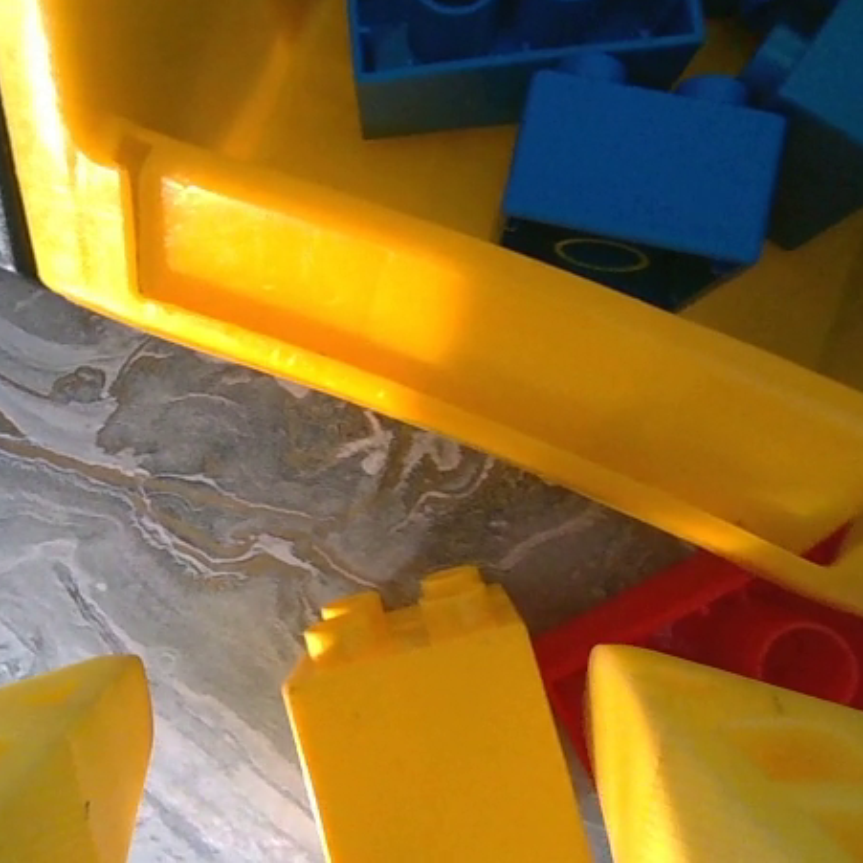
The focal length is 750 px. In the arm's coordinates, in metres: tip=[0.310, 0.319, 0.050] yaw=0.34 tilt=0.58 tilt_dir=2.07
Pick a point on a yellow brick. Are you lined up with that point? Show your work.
Yellow brick: at (425, 730)
Where the gripper would land: (368, 687)
Error right in the picture ≈ 0.007 m
Error up in the picture ≈ -0.005 m
Picture right, in the arm's axes = (cos(yaw), sin(yaw)) = (cos(0.34), sin(0.34)) = (0.943, 0.333)
Picture up, in the arm's axes = (-sin(yaw), cos(yaw)) = (-0.333, 0.943)
Move = error right * picture right + error up * picture up = 0.007 * (0.943, 0.333) + (-0.005) * (-0.333, 0.943) = (0.008, -0.002) m
New position = tip + move = (0.310, 0.319) + (0.008, -0.002) = (0.318, 0.317) m
Distance to move = sqrt(0.008^2 + (-0.002)^2) = 0.008 m
Lined up (within 0.02 m)? 0.008 < 0.02, so yes
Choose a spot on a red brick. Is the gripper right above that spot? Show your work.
Red brick: at (760, 643)
Where the gripper would land: (368, 687)
Error right in the picture ≈ 0.051 m
Error up in the picture ≈ 0.003 m
Picture right, in the arm's axes = (cos(yaw), sin(yaw)) = (cos(0.34), sin(0.34)) = (0.943, 0.333)
Picture up, in the arm's axes = (-sin(yaw), cos(yaw)) = (-0.333, 0.943)
Move = error right * picture right + error up * picture up = 0.051 * (0.943, 0.333) + 0.003 * (-0.333, 0.943) = (0.047, 0.020) m
New position = tip + move = (0.310, 0.319) + (0.047, 0.020) = (0.357, 0.339) m
Distance to move = sqrt(0.047^2 + 0.020^2) = 0.051 m
Lined up (within 0.02 m)? 0.051 >= 0.02, so no
